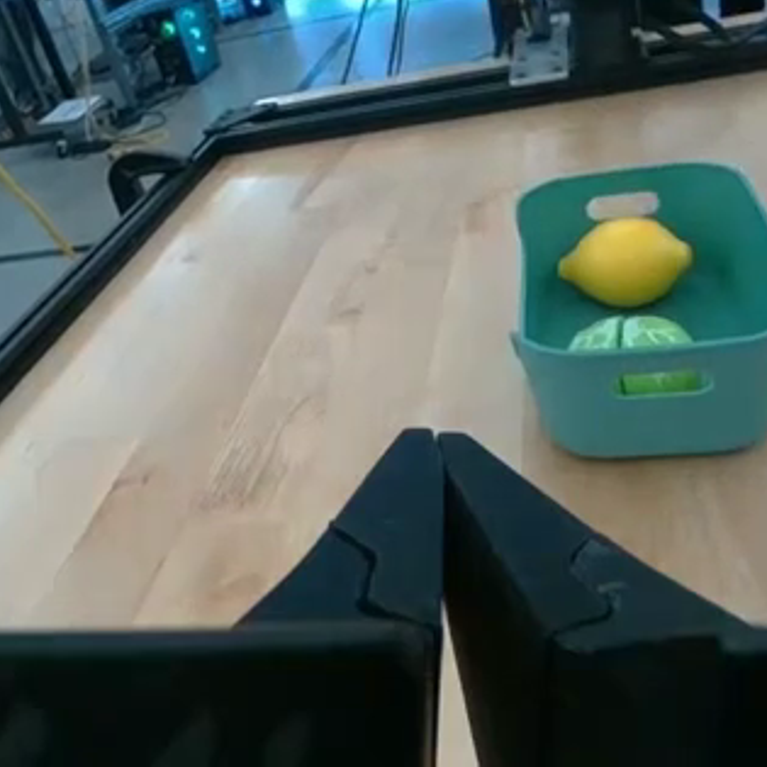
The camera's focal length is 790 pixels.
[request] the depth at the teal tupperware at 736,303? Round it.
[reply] 35 centimetres
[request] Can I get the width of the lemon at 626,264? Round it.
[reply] 4 centimetres
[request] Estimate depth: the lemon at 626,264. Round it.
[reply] 35 centimetres
